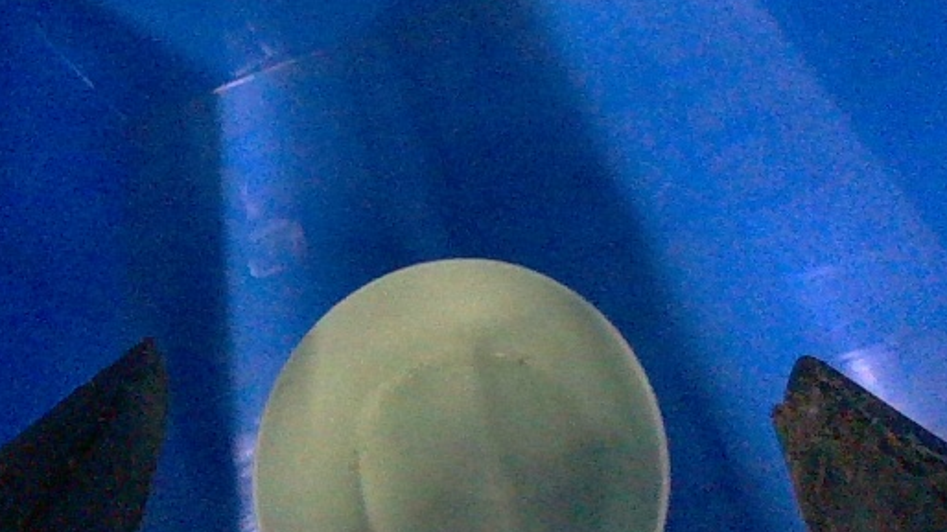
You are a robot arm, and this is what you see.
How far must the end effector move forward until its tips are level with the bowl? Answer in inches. 4.0 inches in the pointing direction.
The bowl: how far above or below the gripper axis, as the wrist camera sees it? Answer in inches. Looks like 5.3 inches down.
